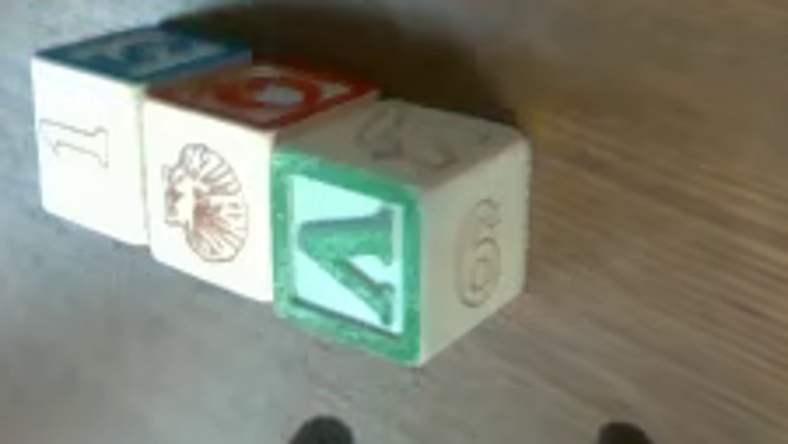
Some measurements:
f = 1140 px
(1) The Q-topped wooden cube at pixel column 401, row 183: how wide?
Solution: Approximately 1.6 in.
